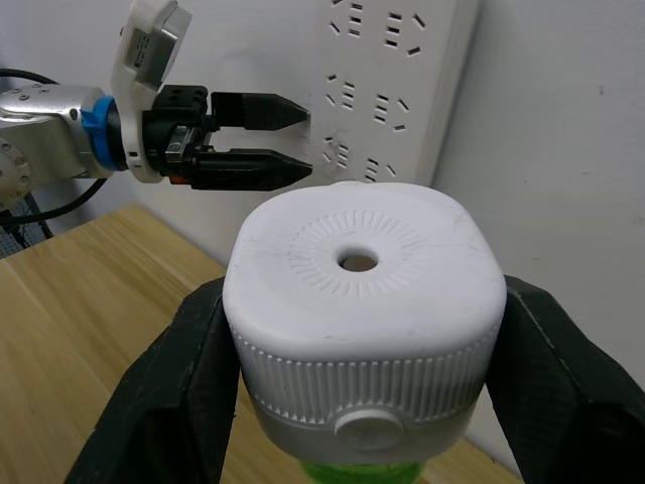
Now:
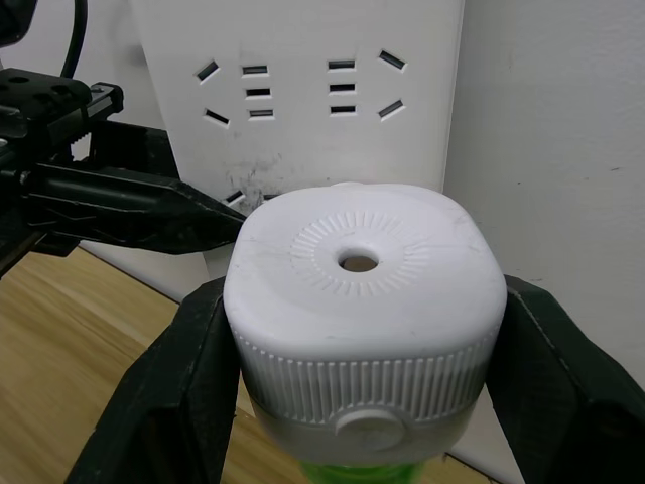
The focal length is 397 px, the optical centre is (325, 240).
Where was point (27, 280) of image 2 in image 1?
[129, 247]
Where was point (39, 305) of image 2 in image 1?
[136, 266]
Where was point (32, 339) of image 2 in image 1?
[128, 291]
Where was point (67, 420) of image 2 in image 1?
hidden
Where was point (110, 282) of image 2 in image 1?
[193, 258]
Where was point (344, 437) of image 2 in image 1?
on the gripper
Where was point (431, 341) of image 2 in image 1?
moved
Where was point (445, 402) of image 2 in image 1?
on the gripper
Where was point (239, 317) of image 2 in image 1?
on the gripper
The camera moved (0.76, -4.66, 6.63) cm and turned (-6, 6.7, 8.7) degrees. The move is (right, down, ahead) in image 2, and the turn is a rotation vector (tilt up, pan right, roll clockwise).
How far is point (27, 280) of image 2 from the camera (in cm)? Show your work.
Same point in image 1: (129, 247)
Lens distortion: too large to triangulate
Depth by eye ≈ 45.6 cm
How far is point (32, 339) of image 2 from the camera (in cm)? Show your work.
Same point in image 1: (128, 291)
Lens distortion: small
Without the rotation = (128, 291) rotated by (6, -6.7, -8.7) degrees = (77, 286)
Parallax in y = 286 - 339 = -53 px
Pixels from centre = 286 - 240 = 46 px
Depth = (focal length · move down - pixels from centre · move ahead) / parallax = (397 · (-4.66) - 46 · 6.63) / (-53) = (-1850.02 - 304.98) / (-53) = -2155 / (-53) = 40.7 cm
